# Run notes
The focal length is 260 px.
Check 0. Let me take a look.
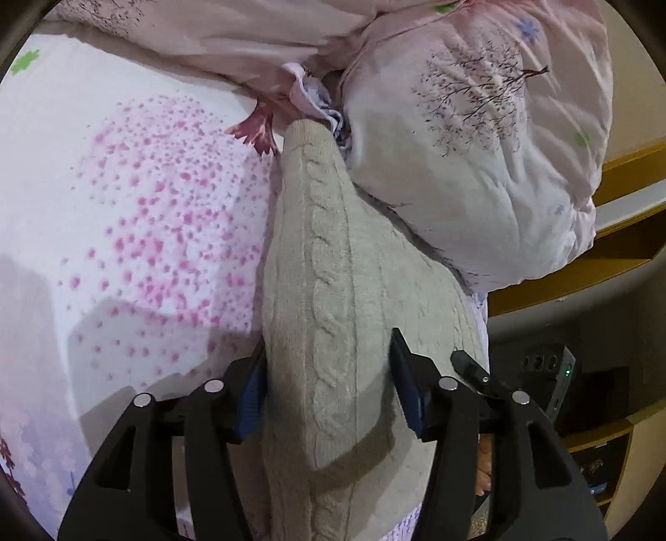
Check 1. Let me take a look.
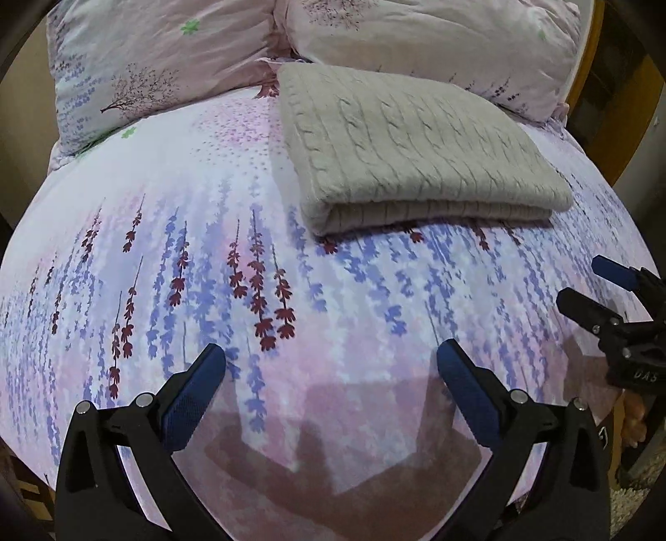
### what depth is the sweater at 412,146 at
Around 13.8 cm.

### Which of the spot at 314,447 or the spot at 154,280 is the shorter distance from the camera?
The spot at 314,447.

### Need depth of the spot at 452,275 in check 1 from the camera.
Around 13.6 cm.

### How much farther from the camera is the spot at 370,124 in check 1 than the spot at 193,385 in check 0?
4.8 cm.

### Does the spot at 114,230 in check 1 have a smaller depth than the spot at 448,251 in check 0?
Yes.

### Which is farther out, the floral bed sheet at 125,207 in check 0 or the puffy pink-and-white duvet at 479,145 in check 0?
The puffy pink-and-white duvet.

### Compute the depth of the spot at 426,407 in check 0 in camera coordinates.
Around 7.1 cm.

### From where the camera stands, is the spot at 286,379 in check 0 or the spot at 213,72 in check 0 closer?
The spot at 286,379 in check 0.

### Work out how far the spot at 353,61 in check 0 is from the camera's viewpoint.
Around 16.6 cm.

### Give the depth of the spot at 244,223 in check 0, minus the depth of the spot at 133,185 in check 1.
-3.8 cm.

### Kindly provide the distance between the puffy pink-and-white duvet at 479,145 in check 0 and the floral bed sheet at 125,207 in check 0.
Around 23.7 cm.

